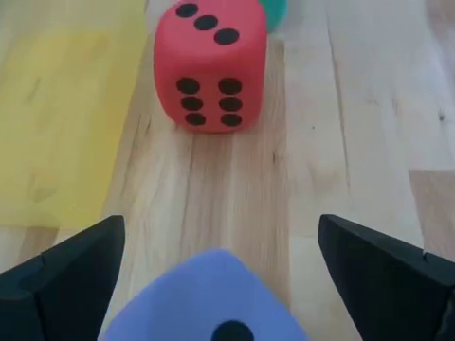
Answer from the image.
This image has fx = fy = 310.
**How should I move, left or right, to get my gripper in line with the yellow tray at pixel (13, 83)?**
left

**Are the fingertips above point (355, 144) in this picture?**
no

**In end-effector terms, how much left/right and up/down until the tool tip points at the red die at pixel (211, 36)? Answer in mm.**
1 left; 72 up

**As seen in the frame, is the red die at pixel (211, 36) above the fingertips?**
yes

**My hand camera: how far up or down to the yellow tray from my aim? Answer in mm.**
34 up

